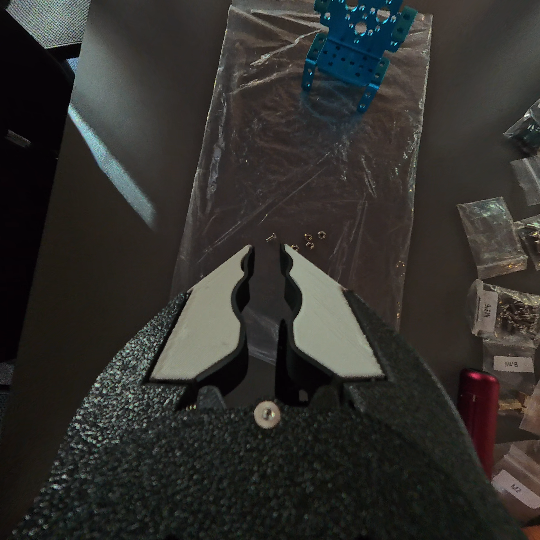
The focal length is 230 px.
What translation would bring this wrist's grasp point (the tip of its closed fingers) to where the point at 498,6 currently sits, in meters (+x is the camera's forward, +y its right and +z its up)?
(0.048, 0.204, 0.218)

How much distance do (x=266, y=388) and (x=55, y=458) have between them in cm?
15.2

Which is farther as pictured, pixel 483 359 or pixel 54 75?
pixel 54 75

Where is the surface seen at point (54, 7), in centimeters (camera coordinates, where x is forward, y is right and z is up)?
(32.7, -31.1, 38.0)

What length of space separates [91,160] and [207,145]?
0.095 meters

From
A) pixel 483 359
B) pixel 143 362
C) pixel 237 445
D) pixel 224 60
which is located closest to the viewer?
pixel 237 445

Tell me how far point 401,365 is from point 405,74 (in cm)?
24.5

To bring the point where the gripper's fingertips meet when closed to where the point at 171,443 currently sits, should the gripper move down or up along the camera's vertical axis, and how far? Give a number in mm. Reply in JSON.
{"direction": "down", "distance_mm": 51}

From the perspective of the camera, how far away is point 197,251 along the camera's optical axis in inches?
6.93

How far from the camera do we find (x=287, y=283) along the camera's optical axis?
0.105 meters

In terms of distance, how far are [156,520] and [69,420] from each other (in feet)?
0.611

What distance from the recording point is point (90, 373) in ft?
0.541

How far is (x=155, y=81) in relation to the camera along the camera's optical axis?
19.2 centimetres

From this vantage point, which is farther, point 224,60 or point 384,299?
point 224,60

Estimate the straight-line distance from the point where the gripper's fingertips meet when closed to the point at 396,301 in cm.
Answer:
10.7

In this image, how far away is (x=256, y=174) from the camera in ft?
0.602

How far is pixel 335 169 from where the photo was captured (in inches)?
7.25

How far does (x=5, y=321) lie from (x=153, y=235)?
0.418 feet

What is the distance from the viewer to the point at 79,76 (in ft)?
0.630

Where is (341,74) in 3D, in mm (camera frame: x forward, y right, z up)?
(164, 52, 142)

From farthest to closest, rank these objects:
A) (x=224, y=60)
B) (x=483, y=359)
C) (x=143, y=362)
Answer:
(x=224, y=60) → (x=483, y=359) → (x=143, y=362)

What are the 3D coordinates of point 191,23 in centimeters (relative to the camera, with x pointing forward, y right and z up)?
(19.8, -6.8, 21.6)

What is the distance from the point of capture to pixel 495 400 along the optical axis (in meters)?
0.148

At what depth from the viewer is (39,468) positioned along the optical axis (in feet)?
0.516

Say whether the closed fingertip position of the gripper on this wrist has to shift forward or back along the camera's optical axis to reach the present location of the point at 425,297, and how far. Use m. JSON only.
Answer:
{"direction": "forward", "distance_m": 0.020}

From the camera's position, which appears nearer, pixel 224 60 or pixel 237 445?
pixel 237 445

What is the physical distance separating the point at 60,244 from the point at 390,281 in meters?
0.257
